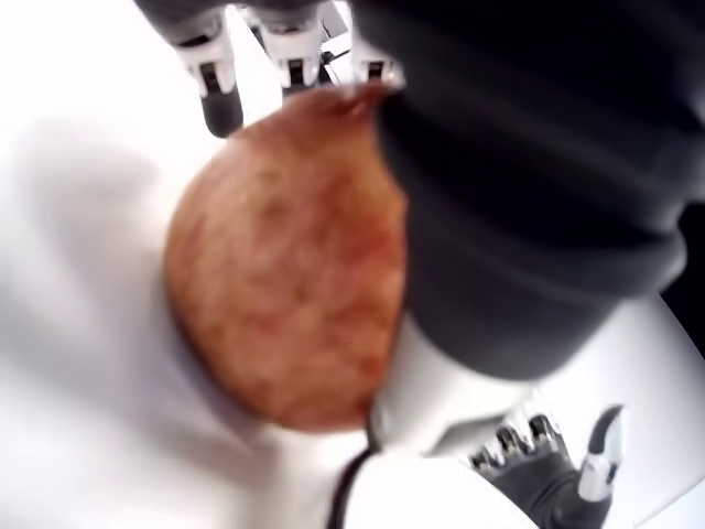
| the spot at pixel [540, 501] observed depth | 7.2 inches. |
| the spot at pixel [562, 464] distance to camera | 7.9 inches. |
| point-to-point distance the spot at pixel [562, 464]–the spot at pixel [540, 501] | 1.1 inches. |
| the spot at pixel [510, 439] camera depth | 9.3 inches. |
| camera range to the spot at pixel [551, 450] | 8.4 inches. |
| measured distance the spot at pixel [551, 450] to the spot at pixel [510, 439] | 1.2 inches. |
